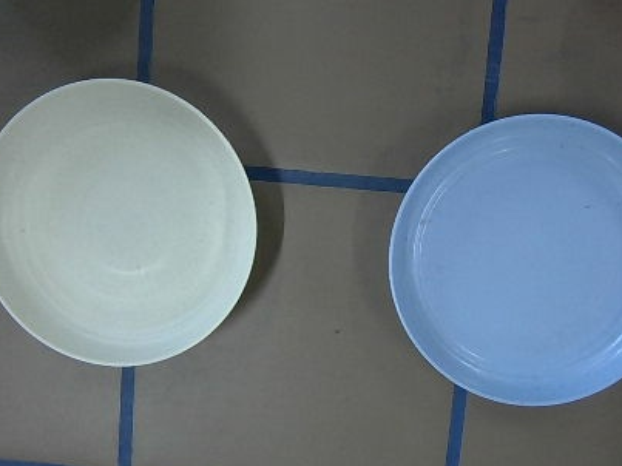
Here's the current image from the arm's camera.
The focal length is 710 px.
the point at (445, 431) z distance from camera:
51.9 cm
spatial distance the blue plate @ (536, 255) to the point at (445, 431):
14.7 cm
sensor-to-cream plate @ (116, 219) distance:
53.0 cm
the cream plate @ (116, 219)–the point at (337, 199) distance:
16.0 cm
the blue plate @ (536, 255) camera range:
49.5 cm
